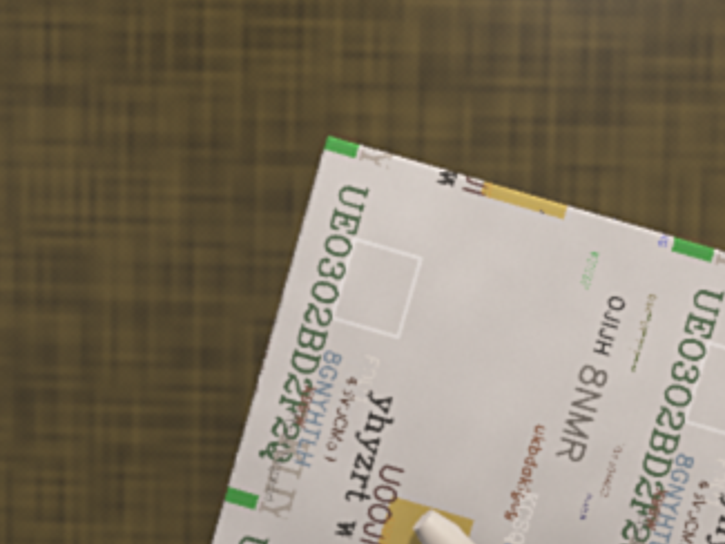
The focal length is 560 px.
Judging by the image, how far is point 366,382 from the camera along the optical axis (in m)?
0.14

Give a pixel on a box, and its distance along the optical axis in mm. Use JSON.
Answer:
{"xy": [518, 440], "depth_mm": 134}

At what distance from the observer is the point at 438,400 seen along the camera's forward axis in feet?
0.45

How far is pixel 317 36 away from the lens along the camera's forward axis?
184mm

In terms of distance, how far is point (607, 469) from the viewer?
0.13 meters

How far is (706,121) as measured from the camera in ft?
0.53

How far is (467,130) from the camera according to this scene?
0.17 m
